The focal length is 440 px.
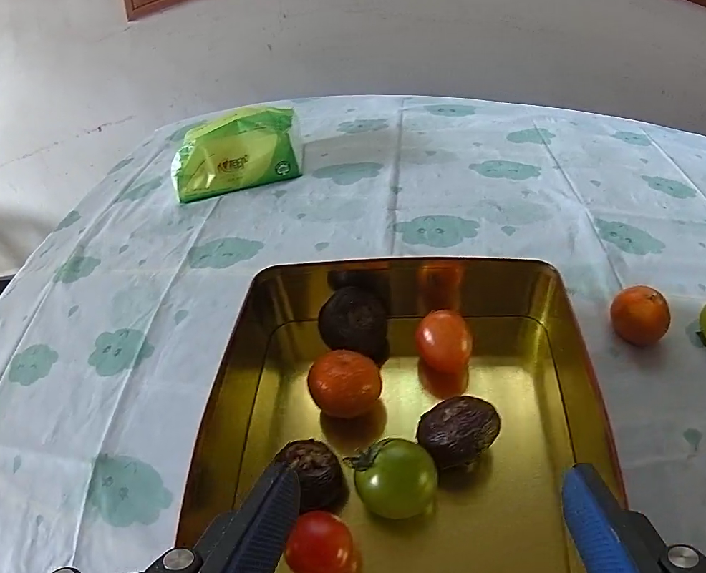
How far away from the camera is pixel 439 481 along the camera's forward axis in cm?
19.6

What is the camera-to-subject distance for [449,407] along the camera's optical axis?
0.652ft

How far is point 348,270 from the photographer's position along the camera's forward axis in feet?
0.831

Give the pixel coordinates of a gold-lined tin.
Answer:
(578,325)

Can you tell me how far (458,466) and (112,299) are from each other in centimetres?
31.2

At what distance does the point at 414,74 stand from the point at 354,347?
71.6 cm

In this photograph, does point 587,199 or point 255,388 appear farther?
point 587,199

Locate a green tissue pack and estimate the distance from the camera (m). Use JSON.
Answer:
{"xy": [238, 153], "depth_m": 0.425}

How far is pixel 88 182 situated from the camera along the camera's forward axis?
1091 mm

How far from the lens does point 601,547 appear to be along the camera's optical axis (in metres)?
0.069

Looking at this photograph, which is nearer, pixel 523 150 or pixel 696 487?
pixel 696 487

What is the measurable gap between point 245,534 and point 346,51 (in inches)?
34.45

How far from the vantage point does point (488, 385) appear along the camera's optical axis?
233 mm

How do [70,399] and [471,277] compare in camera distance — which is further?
[70,399]

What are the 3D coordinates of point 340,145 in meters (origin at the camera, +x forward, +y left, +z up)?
(0.492, 0.019, 0.163)

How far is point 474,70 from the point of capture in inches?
29.90

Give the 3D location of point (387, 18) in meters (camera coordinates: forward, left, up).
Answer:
(0.729, -0.040, 0.515)

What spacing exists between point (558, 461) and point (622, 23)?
0.833m

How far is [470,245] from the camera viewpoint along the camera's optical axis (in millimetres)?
329
